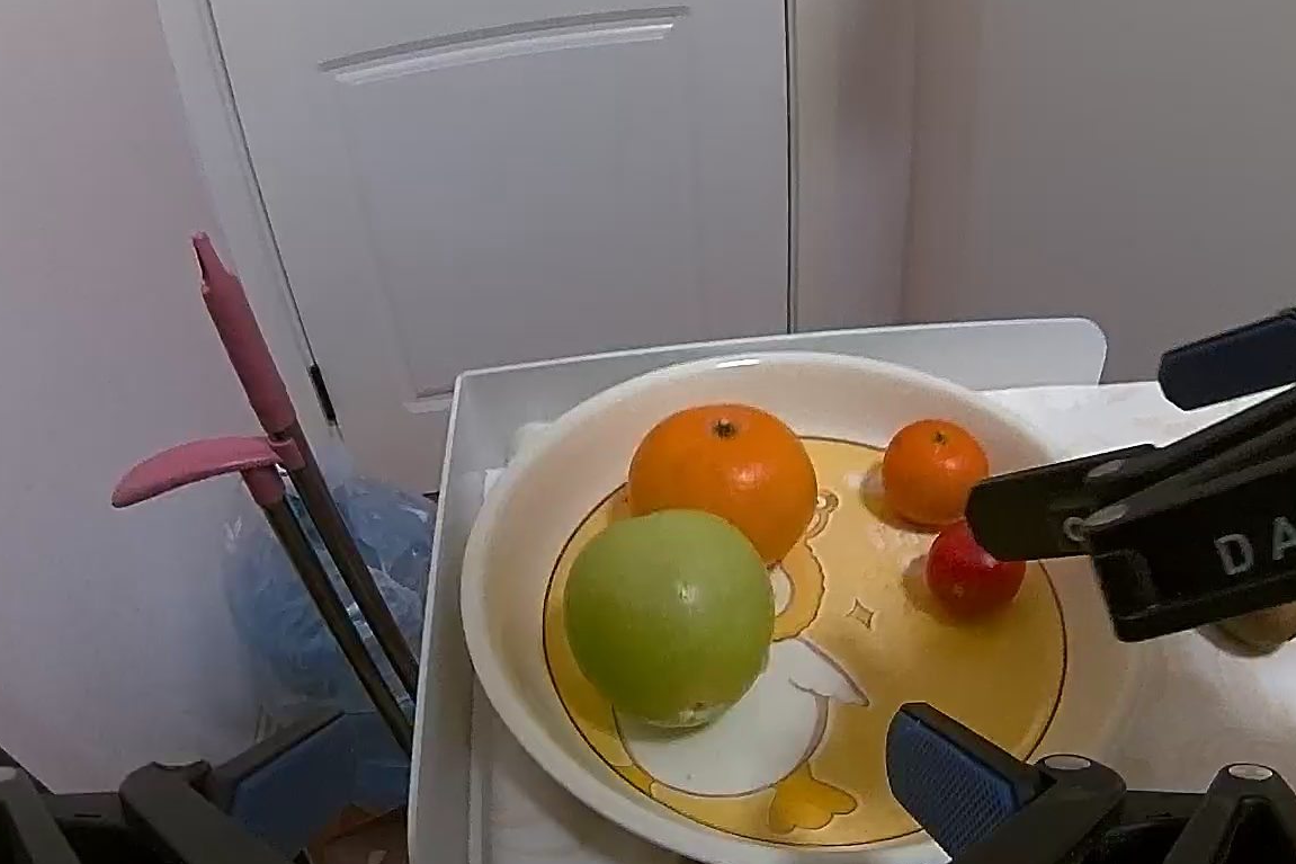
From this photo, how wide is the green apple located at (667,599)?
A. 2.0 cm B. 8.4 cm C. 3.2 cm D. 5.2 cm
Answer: D
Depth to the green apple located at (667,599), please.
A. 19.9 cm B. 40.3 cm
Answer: A
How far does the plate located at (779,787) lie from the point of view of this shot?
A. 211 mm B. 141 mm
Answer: A
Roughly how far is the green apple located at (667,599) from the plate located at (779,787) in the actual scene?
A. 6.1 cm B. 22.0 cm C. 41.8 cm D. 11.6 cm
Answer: A
